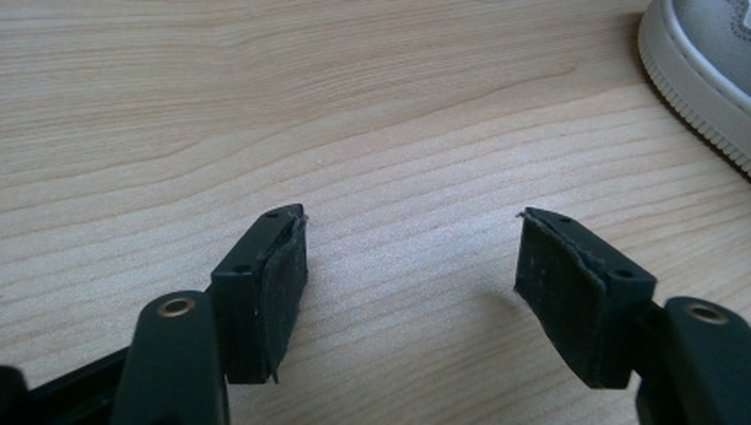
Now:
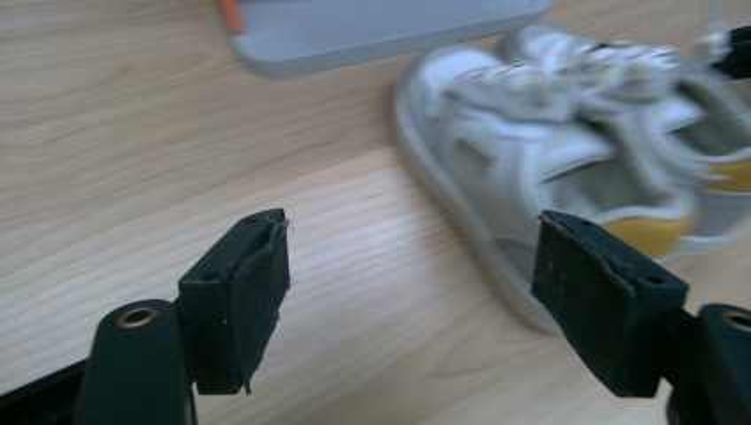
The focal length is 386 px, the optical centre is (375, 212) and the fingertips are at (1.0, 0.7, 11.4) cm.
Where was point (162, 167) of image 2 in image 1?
[371, 81]
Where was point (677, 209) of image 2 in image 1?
out of view
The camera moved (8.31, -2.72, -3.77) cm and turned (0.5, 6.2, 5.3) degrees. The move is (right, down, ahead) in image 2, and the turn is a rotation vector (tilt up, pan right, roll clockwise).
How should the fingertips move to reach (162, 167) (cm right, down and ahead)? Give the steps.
Same point in image 1: (371, 81)
Lens distortion: small
Corrected for the turn = (371, 81) rotated by (-0.5, -6.2, -5.3) degrees = (317, 86)
Disparity in x = 317 - 162 = 155 px
Pixels from centre = 317 - 375 = -58 px
Depth = (focal length * move right - pixels from centre * move ahead) / disparity = (386 * 8.31 - (-58) * (-3.77)) / 155 = (3207.66 - 218.66) / 155 = 2989 / 155 = 19.3 cm
Right of the camera ≈ -10.8 cm
Down from the camera ≈ -2.3 cm
Offset = (right, down, depth) - fingertips = (-10.8, -2.3, 19.3) - (1.0, 0.7, 11.4) = (-11.8, -3.0, 7.9) cm
Between the fingers? no
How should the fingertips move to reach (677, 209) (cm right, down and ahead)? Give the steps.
Same point in image 1: out of view, so can't triangulate
Estimated depth ≈ 11.9 cm
Right of the camera = (x - centre x) * depth / focal length = (677 - 375) * 11.9 / 386 = 9.3 cm
Down from the camera = (y - centre y) * depth / focal length = (209 - 212) * 11.9 / 386 = -0.1 cm
Offset = (right, down, depth) - fingertips = (9.3, -0.1, 11.9) - (1.0, 0.7, 11.4) = (8.3, -0.8, 0.5) cm
Between the fingers? no
